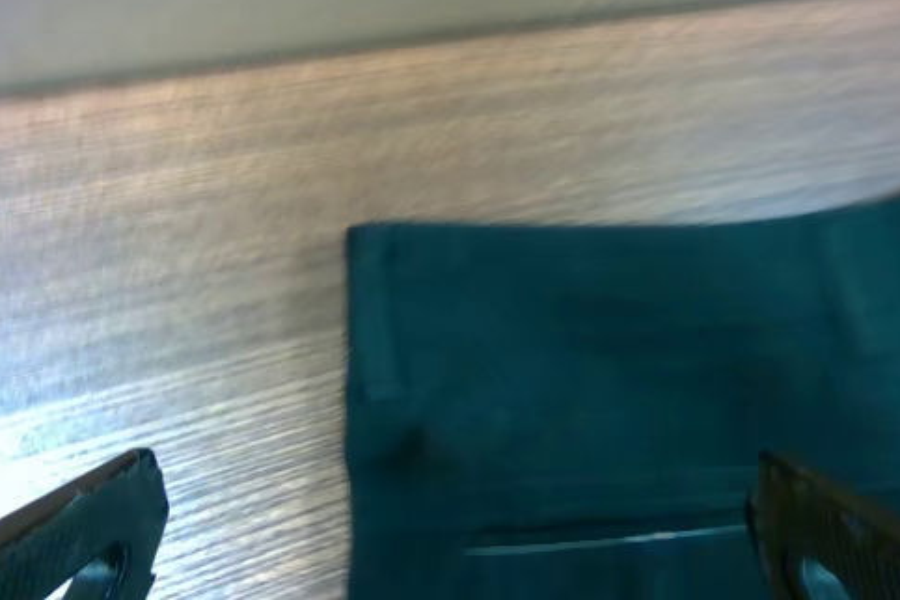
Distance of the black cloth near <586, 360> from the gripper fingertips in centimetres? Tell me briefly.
Distance from the fingertips to the black cloth: 11.2 cm.

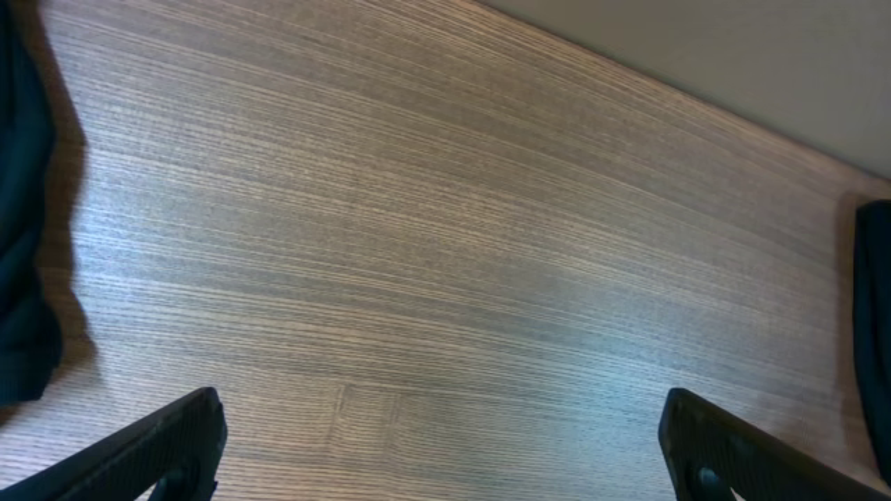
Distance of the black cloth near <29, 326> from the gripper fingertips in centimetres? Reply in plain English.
Distance from the fingertips to the black cloth near <29, 326>: 23.2 cm.

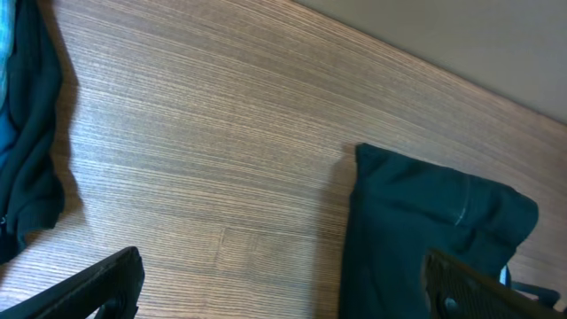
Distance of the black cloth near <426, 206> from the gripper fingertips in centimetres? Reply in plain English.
Distance from the fingertips to the black cloth near <426, 206>: 32.5 cm.

